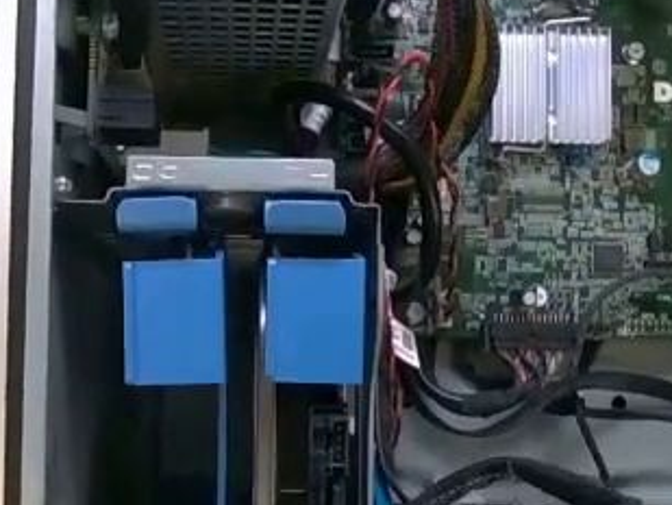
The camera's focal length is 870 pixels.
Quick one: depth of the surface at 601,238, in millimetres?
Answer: Looks like 336 mm.
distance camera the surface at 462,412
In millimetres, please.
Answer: About 320 mm from the camera.
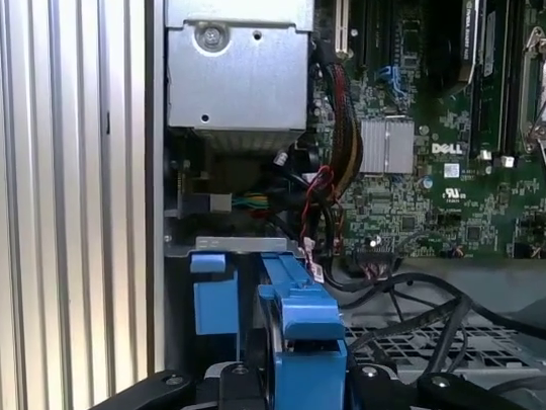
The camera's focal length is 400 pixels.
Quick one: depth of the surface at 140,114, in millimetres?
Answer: Looks like 342 mm.
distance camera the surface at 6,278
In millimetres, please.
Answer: About 329 mm from the camera.
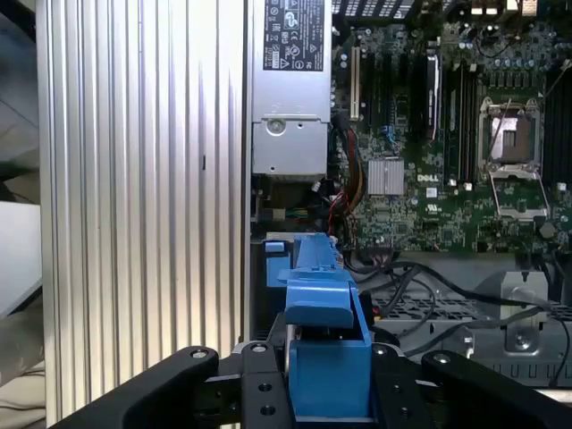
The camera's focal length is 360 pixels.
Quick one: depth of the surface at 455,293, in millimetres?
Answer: Looks like 453 mm.
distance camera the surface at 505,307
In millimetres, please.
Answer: About 366 mm from the camera.
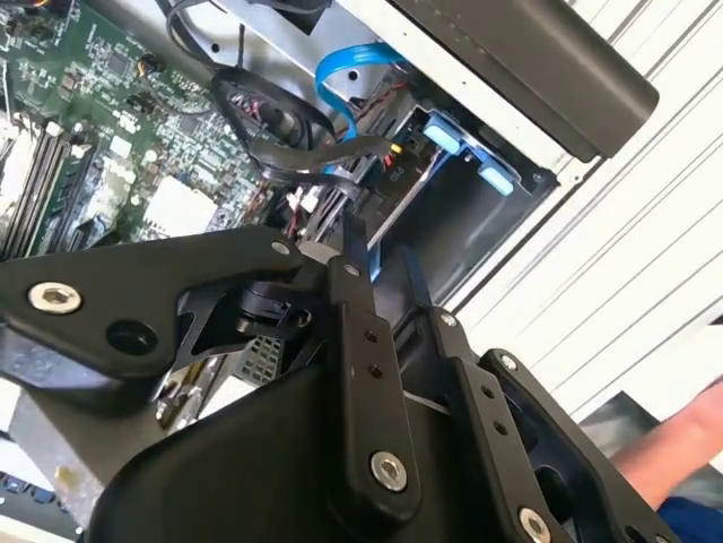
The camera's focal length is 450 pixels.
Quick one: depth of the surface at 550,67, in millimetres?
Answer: Looks like 165 mm.
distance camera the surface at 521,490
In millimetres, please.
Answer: About 72 mm from the camera.
